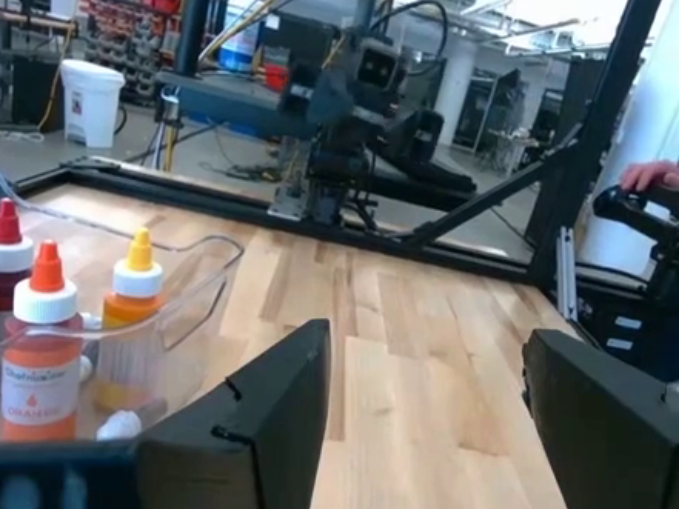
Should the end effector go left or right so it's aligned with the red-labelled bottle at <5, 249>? Left
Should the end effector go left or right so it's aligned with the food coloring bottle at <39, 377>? Left
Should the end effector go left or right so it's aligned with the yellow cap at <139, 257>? Left
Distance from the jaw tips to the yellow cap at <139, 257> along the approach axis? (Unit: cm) ~17.2 centimetres
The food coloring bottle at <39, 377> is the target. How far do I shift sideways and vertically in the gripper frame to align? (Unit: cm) Left: 19.4 centimetres; down: 9.2 centimetres
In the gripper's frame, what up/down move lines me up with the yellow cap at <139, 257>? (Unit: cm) Down: 4.2 centimetres
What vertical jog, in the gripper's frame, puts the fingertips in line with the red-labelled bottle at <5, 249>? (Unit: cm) Down: 3.3 centimetres
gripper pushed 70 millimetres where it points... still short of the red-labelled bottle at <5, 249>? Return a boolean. True
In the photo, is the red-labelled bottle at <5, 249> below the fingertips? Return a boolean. False
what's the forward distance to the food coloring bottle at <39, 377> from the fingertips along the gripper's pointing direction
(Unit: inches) ~4.9 inches
